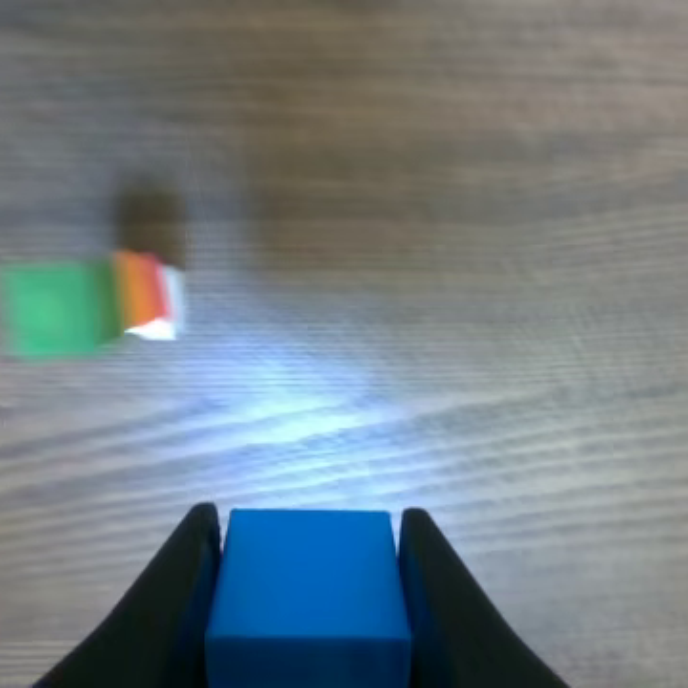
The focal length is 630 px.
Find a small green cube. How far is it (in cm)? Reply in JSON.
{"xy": [67, 325], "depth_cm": 18.2}
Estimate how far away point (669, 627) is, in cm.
29.8
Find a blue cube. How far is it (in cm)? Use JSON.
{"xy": [331, 553], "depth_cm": 8.4}
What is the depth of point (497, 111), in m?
0.258
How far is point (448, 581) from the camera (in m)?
0.070
